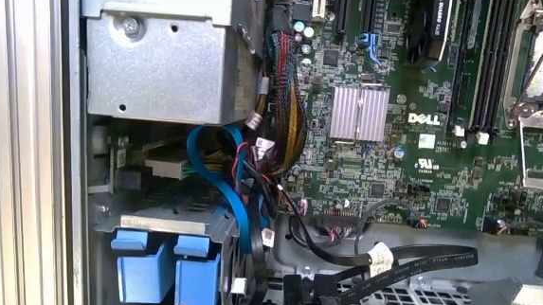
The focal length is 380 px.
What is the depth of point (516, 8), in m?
0.29
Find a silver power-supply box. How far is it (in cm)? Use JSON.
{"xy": [173, 11], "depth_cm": 16.1}
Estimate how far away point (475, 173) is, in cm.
31.2
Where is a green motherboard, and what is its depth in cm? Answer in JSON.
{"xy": [461, 179], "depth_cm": 31.6}
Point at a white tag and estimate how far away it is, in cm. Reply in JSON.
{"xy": [382, 256], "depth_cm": 22.5}
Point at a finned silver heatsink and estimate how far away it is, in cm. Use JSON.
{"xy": [358, 118], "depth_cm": 30.2}
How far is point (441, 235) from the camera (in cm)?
33.8
